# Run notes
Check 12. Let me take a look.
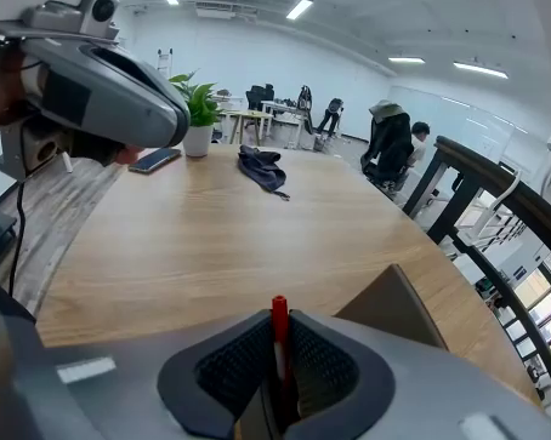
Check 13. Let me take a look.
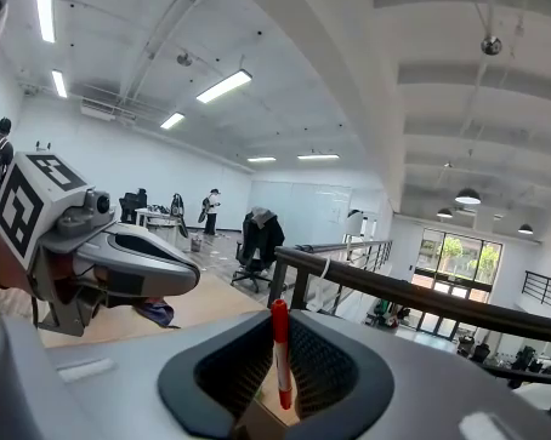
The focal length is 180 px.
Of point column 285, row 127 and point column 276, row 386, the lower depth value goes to point column 276, row 386.
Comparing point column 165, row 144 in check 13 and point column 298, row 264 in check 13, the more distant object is point column 165, row 144 in check 13.
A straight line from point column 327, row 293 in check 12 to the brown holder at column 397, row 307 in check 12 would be 17.6 centimetres long.
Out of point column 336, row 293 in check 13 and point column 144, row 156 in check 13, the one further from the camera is point column 144, row 156 in check 13.
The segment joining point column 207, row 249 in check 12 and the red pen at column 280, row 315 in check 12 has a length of 19.0 centimetres.
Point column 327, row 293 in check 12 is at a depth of 23.8 centimetres.
